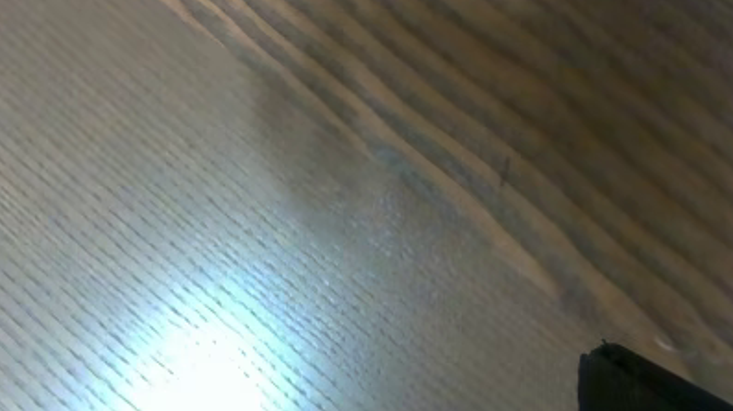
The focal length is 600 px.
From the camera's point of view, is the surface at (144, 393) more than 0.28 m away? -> nope
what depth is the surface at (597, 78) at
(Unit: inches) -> 8.1 in
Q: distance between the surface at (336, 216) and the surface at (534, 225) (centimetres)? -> 6.6 cm
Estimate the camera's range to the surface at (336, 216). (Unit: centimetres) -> 20.7 cm
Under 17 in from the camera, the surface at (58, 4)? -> yep
